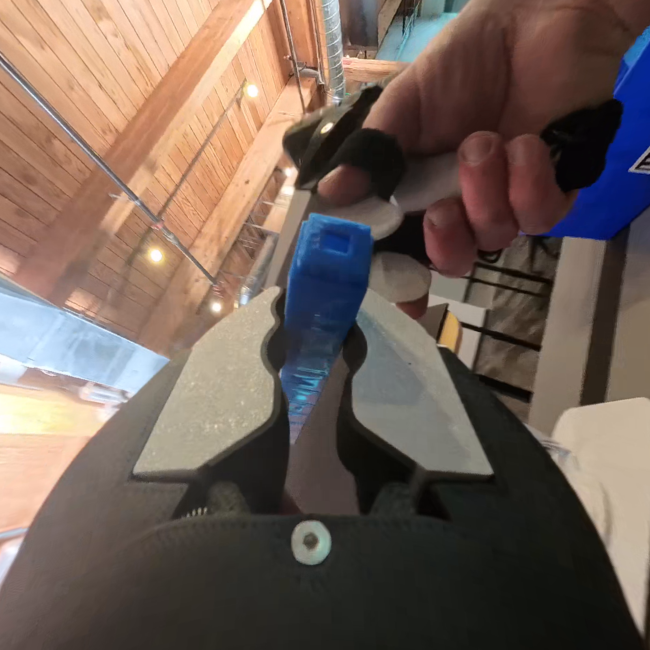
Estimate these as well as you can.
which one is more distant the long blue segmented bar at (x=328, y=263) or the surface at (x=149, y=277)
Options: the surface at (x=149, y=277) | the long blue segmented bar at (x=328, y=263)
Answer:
the surface at (x=149, y=277)
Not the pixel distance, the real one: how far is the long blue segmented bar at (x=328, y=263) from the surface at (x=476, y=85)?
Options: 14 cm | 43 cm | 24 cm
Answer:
14 cm
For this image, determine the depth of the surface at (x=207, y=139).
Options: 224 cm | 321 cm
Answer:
321 cm
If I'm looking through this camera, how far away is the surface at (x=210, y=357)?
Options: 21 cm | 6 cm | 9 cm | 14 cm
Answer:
9 cm
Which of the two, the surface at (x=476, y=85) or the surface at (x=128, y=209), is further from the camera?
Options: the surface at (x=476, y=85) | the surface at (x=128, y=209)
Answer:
the surface at (x=128, y=209)
